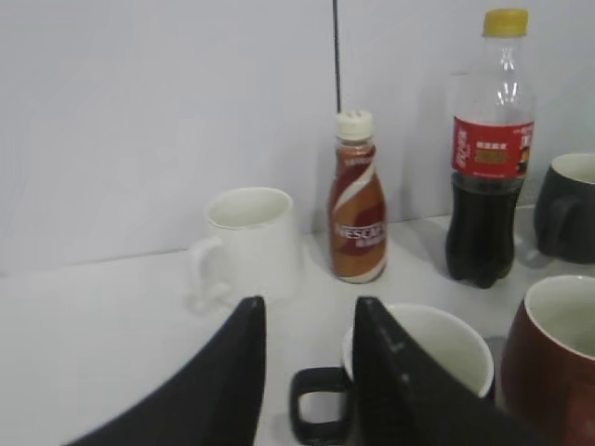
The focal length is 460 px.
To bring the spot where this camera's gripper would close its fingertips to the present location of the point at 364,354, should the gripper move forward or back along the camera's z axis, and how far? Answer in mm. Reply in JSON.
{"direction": "back", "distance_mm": 20}

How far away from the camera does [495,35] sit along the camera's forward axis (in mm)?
352

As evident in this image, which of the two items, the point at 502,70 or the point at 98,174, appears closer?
the point at 502,70

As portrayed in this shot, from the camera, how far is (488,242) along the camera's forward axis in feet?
1.327

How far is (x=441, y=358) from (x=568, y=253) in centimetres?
23.7

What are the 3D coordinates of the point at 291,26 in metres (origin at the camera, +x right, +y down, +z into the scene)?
(-0.006, -0.170, 0.430)

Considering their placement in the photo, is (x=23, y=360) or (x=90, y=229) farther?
(x=90, y=229)

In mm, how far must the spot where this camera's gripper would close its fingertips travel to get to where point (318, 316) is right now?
293

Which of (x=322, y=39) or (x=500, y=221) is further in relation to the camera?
(x=322, y=39)

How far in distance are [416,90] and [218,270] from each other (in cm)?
27.3

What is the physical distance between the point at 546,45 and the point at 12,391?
1.906ft

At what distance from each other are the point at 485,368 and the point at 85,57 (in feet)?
1.320

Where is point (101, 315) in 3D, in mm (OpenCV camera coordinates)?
(-182, 101, 429)

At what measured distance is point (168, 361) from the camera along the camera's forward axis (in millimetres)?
372

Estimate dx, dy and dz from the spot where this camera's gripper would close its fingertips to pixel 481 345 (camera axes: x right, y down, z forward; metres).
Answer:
(0.098, 0.043, 0.131)

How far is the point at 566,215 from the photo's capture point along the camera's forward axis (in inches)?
16.34

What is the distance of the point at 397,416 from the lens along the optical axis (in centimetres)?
7.3

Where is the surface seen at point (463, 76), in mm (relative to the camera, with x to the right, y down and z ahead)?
(173, -136, 479)

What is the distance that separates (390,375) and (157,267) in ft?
1.461

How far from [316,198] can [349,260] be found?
0.109 metres

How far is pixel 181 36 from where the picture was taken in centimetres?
42.0

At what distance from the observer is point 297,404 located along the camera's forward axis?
0.270 meters

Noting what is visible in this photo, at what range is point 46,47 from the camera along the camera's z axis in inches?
16.03

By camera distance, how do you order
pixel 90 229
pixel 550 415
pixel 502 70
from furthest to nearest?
pixel 90 229, pixel 502 70, pixel 550 415

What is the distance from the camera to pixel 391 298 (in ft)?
1.375

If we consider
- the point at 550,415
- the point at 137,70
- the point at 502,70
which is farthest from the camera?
the point at 137,70

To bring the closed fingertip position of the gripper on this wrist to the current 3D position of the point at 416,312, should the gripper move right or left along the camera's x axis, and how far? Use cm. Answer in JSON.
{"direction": "right", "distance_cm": 7.1}
